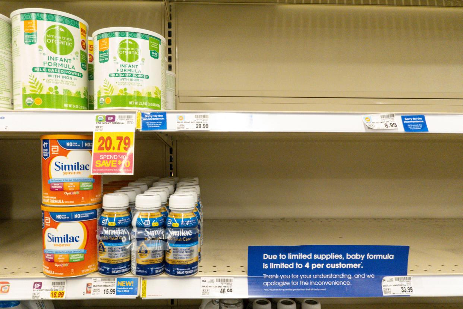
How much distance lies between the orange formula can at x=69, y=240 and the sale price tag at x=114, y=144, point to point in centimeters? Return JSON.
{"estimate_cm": 18.7}

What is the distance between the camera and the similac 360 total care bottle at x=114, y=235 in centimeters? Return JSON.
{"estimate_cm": 60.6}

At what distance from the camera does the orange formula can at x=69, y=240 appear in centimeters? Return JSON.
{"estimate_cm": 61.2}

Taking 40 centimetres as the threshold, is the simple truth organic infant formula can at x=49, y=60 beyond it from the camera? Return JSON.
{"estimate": true}

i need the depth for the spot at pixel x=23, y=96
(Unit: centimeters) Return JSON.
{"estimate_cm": 60.9}

